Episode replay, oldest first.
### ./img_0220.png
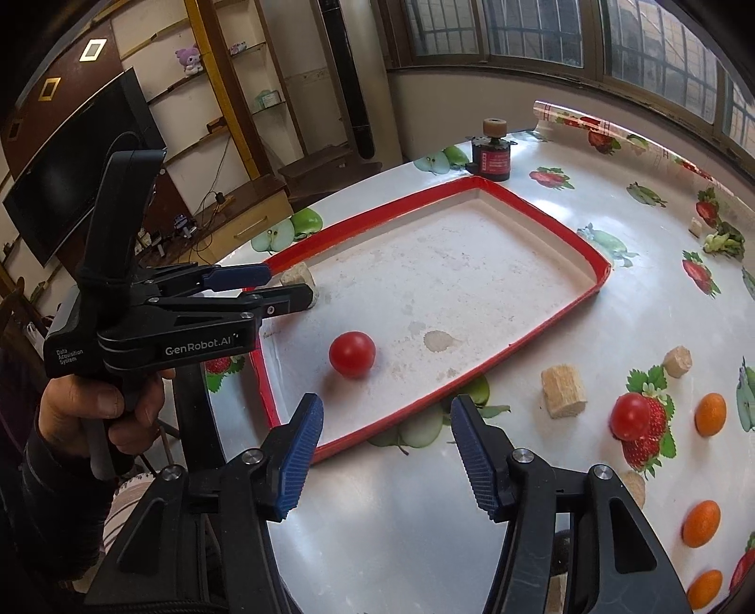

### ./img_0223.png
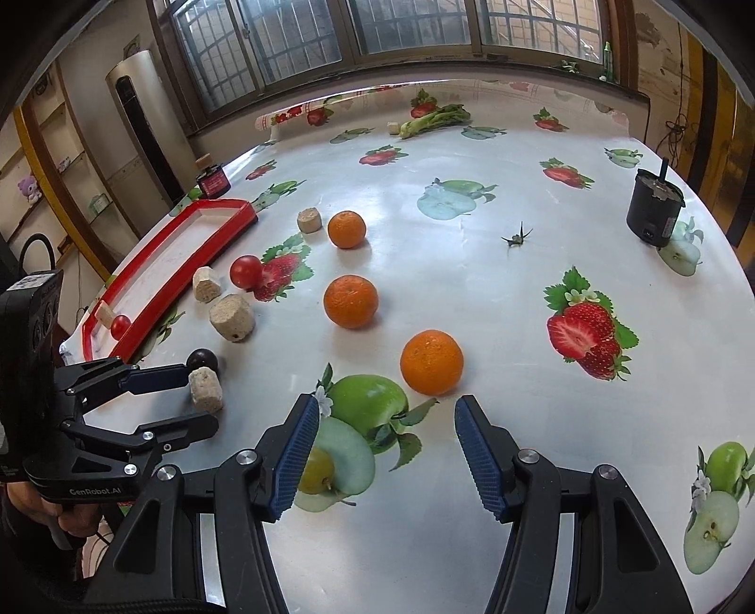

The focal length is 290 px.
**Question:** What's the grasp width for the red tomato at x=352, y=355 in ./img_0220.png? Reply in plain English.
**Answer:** It measures about 3.3 centimeters.

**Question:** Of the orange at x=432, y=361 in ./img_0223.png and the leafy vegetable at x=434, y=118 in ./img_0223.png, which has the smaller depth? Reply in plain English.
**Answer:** Pretty sure it's the orange.

